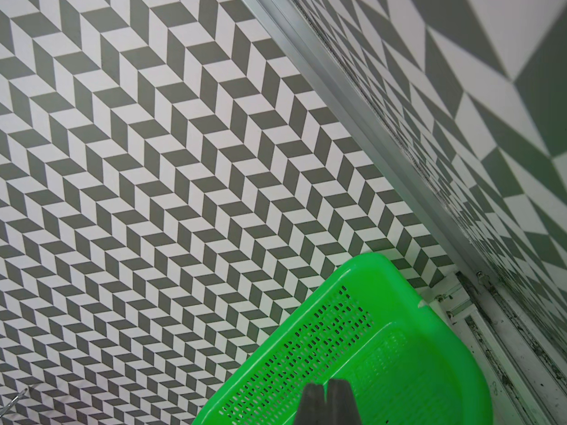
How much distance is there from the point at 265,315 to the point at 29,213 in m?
0.33

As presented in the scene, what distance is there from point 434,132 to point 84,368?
0.59 meters

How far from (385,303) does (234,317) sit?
8.41 inches

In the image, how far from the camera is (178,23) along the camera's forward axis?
305 millimetres

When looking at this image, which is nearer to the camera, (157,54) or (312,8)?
(312,8)

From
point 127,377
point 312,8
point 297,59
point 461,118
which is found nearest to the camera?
point 461,118

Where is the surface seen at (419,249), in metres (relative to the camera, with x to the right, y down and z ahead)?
(0.177, 0.045, 0.388)

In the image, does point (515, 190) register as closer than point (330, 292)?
Yes

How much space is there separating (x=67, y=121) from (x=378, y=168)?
35.4 cm

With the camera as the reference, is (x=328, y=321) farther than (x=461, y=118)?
Yes

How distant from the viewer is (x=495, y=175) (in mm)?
124

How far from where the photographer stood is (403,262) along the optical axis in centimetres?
39.7

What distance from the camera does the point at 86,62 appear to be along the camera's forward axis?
0.33m

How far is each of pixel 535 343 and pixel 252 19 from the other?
402mm

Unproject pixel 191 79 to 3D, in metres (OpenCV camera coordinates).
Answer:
(-0.094, -0.130, 0.324)

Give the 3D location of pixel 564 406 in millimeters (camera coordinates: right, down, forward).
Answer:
(232, 149, 242)

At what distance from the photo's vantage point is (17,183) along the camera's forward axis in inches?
15.11

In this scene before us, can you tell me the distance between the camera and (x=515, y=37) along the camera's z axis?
0.198 feet

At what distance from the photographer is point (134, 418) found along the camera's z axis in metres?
0.55

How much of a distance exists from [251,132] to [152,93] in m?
0.11

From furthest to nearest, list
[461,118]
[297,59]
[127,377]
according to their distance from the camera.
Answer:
[127,377]
[297,59]
[461,118]

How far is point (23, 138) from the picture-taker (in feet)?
1.19

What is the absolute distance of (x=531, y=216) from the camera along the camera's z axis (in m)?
0.12
